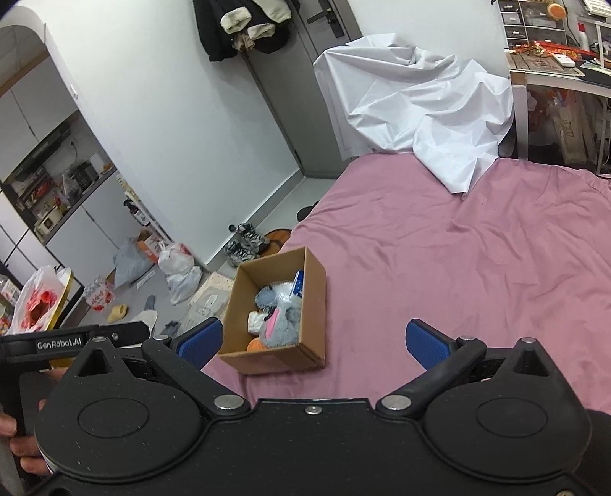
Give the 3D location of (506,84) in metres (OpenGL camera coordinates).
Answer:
(0.529, 0.455, -0.545)

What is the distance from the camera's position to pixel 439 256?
47.4cm

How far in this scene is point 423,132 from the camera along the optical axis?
719mm

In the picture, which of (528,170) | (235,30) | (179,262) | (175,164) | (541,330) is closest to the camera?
(541,330)

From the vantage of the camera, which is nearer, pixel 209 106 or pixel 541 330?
pixel 541 330

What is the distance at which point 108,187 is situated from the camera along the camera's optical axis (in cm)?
188.7

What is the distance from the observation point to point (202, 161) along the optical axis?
1394 millimetres

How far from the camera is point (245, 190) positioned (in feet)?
5.34

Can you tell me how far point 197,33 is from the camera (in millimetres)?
1112

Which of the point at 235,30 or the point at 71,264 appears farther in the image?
the point at 71,264

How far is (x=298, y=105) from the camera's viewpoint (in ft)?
4.84

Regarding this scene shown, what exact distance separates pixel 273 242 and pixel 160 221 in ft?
2.10

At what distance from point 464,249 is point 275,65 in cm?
142.5

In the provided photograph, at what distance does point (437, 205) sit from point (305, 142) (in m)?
1.29

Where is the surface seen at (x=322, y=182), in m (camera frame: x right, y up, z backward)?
(0.061, 0.437, -1.779)

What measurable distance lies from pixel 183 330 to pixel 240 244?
521 mm

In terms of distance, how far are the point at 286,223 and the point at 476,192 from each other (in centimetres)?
118.4

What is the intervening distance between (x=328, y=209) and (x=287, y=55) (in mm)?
1062

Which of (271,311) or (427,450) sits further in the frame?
(271,311)

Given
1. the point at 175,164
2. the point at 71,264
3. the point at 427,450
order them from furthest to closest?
the point at 71,264
the point at 175,164
the point at 427,450

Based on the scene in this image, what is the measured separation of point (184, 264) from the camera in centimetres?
143.0

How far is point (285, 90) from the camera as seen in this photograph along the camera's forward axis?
4.710 feet

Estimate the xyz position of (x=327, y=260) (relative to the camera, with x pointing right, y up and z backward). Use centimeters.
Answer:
(3.0, -1.9, -59.0)
